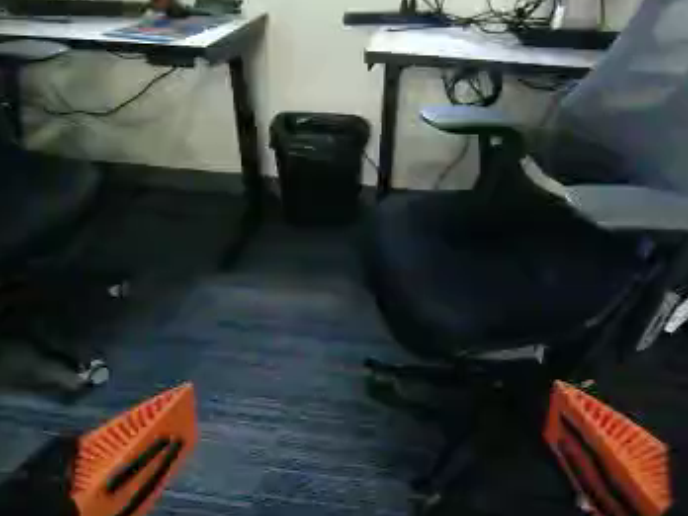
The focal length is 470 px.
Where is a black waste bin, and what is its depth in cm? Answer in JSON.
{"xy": [319, 167], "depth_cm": 183.8}
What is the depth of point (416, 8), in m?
1.639
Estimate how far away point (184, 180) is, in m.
2.196
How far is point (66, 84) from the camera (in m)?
2.007
